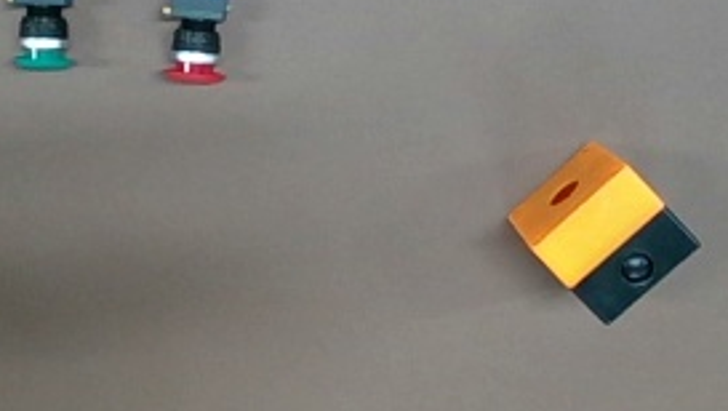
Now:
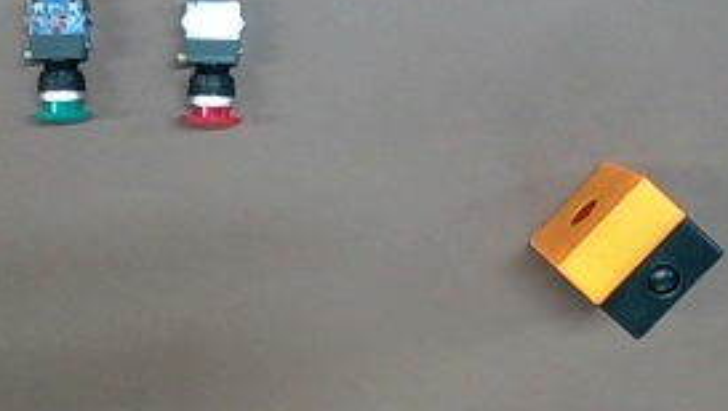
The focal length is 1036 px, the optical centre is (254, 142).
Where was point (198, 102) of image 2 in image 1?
[182, 58]
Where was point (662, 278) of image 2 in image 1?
[636, 266]
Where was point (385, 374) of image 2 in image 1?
[353, 339]
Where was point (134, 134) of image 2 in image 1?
[115, 85]
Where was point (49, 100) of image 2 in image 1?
[29, 46]
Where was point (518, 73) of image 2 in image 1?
[509, 47]
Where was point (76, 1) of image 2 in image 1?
out of view
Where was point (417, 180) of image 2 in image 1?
[399, 148]
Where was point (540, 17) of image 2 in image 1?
out of view
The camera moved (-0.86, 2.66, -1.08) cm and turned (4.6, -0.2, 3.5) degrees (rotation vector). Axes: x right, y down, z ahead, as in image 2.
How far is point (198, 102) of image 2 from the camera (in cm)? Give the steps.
Match in image 1: (182, 58)
Lens distortion: small
Without the rotation = (182, 58) rotated by (-4.6, 0.2, -3.5) degrees = (183, 146)
Shift in y = 146 - 102 = 44 px
Pixels from centre = 146 - 142 = 4 px
Depth = (focal length * move down - pixels from centre * move ahead) / shift = (1036 * 2.66 - 4 * (-1.08)) / 44 = (2755.76 - (-4.32)) / 44 = 2760.08 / 44 = 62.7 cm
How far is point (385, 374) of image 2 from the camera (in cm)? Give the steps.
Match in image 1: (353, 339)
Lens distortion: small
Without the rotation = (353, 339) rotated by (-4.6, 0.2, -3.5) degrees = (373, 420)
Shift in y = 420 - 374 = 46 px
Pixels from centre = 420 - 142 = 278 px
Depth = (focal length * move down - pixels from centre * move ahead) / shift = (1036 * 2.66 - 278 * (-1.08)) / 46 = (2755.76 - (-300.24)) / 46 = 3056 / 46 = 66.4 cm
